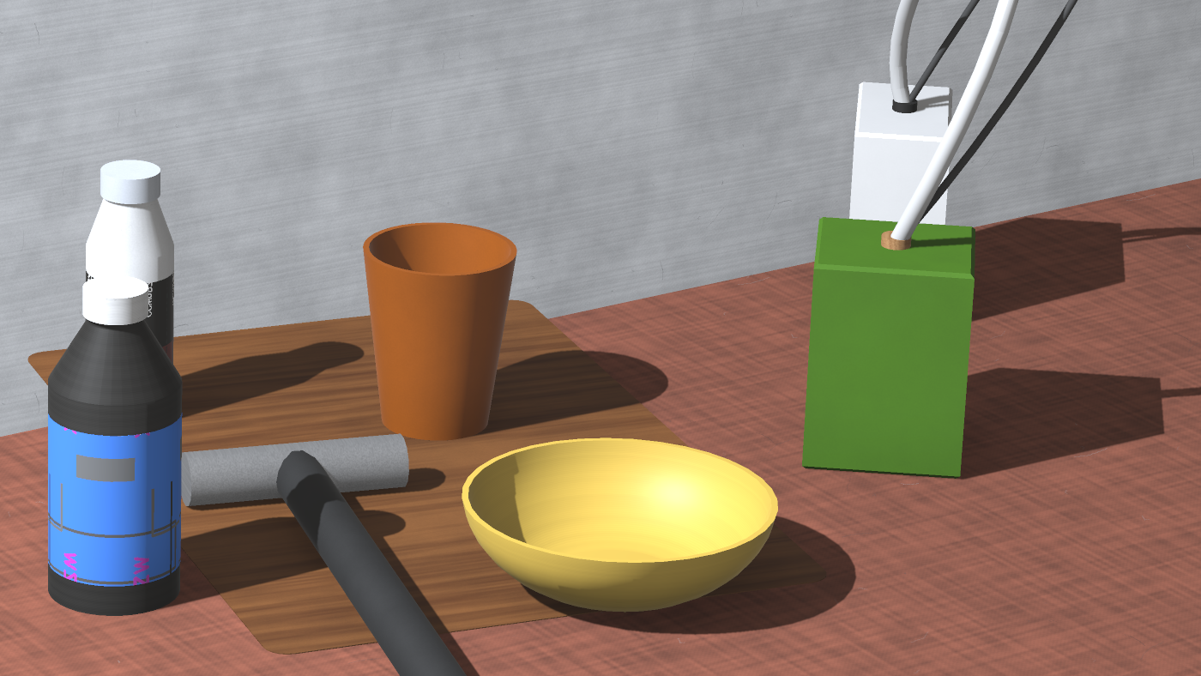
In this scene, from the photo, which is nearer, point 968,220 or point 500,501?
point 500,501

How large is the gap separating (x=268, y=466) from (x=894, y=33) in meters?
0.462

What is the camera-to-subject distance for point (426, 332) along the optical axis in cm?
244.9

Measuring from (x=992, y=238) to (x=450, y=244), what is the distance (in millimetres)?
419

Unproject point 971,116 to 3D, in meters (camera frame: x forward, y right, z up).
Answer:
(2.405, 0.183, 0.109)

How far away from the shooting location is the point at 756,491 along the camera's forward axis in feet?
7.655

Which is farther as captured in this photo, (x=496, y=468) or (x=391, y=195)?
(x=391, y=195)

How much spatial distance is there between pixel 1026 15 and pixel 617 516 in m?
0.992

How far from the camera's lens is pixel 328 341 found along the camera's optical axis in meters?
2.602

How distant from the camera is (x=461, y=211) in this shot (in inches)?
119.67

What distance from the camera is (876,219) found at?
263.4cm

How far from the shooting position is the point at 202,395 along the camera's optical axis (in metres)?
2.522

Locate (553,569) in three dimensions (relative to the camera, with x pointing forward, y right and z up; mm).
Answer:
(2247, -22, -106)

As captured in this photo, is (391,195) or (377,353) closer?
(377,353)

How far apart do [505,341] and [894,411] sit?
260mm

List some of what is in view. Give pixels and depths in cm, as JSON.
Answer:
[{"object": "cup", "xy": [437, 324], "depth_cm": 244.6}, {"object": "bottle", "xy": [114, 460], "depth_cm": 223.6}]

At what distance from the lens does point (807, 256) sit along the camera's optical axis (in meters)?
3.223

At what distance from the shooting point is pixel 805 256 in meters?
3.222
